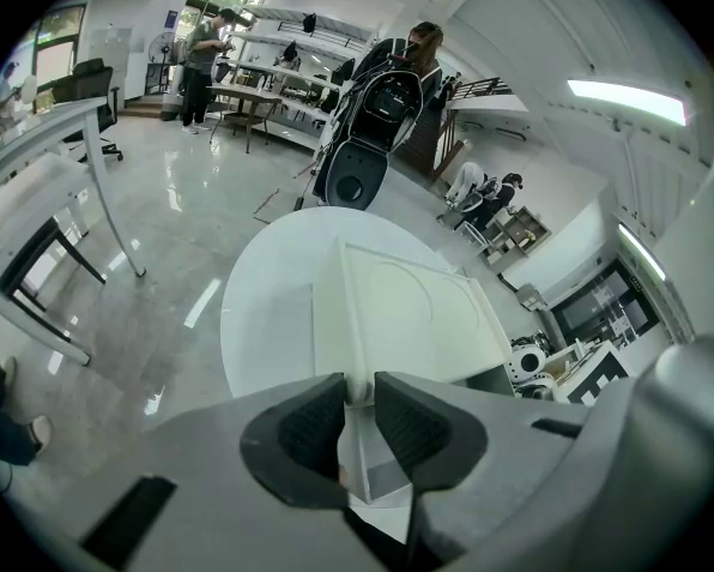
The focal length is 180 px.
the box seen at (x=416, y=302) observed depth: 15.4 cm
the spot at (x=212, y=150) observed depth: 136.1 cm
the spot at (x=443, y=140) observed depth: 439.7 cm
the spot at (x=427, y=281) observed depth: 17.8 cm
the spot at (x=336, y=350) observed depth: 12.8 cm
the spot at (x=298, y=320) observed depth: 19.1 cm
